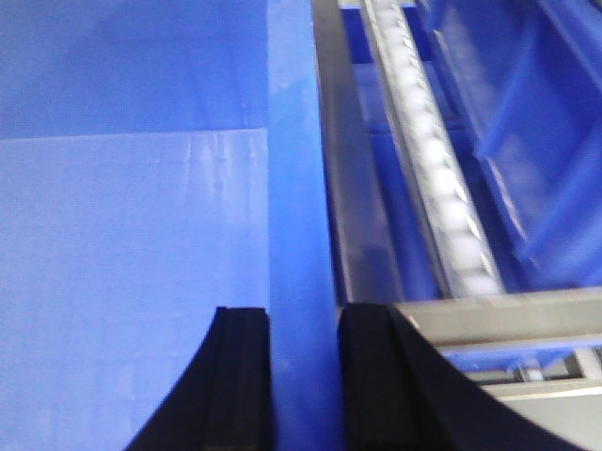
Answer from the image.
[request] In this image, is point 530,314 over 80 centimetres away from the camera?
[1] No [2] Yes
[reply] [1]
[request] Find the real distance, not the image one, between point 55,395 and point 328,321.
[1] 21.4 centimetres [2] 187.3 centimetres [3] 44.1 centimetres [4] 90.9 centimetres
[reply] [1]
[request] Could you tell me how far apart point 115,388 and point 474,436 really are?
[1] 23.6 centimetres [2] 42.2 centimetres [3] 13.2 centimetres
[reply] [1]
